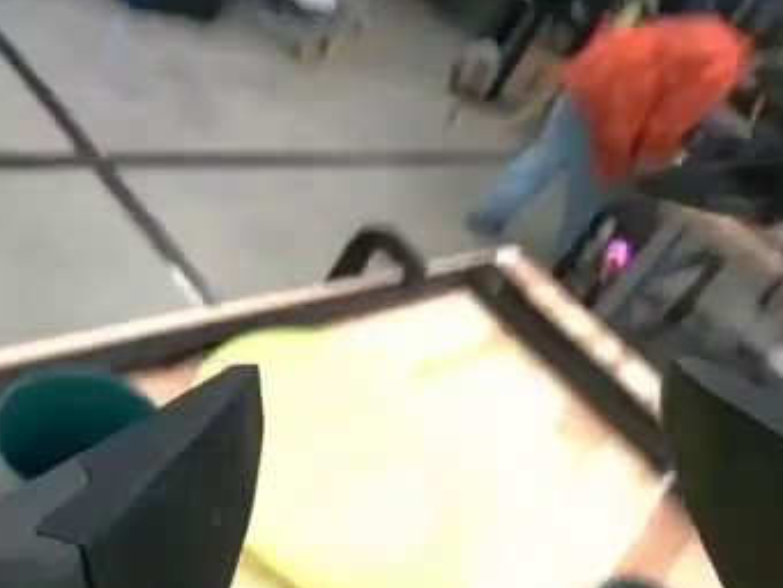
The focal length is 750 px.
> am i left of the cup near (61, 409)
no
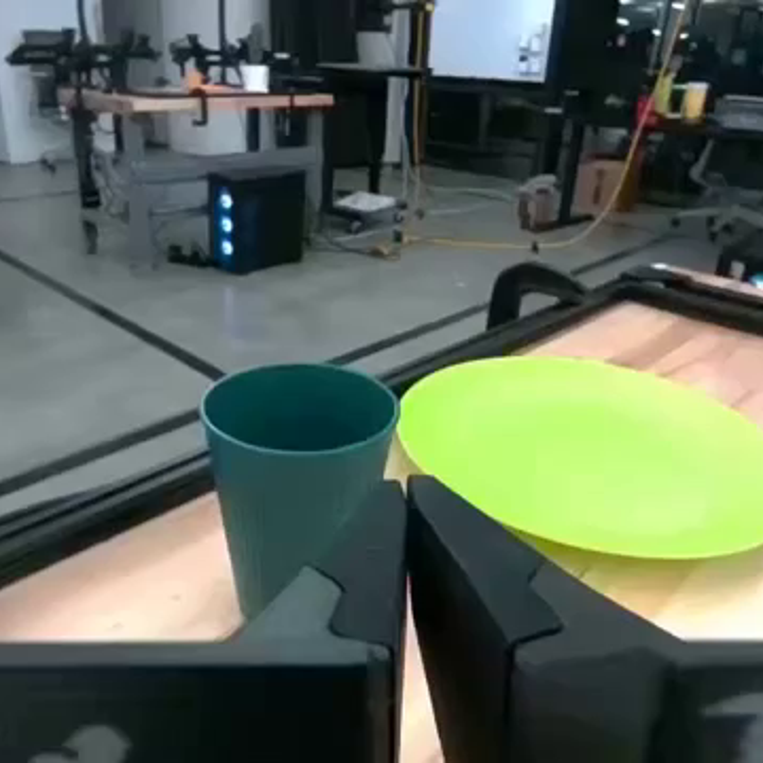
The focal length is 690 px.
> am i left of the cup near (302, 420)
no
